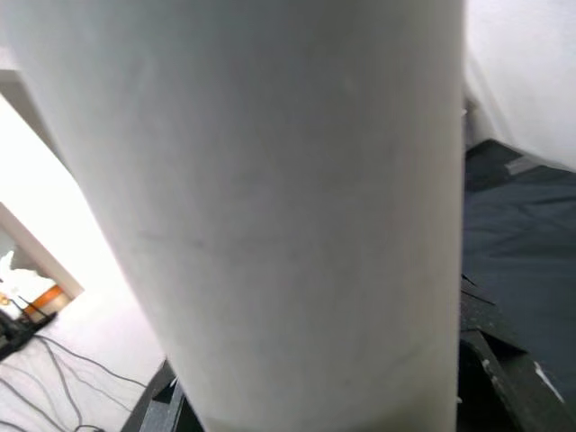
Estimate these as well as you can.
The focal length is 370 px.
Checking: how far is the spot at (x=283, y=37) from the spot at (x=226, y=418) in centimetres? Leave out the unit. 6.2
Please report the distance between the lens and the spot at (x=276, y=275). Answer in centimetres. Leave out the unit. 5.5
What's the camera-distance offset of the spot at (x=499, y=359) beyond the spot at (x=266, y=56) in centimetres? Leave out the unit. 2.1
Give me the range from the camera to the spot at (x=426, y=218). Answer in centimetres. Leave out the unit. 5.7
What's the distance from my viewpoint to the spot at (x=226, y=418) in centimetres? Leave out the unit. 6.3
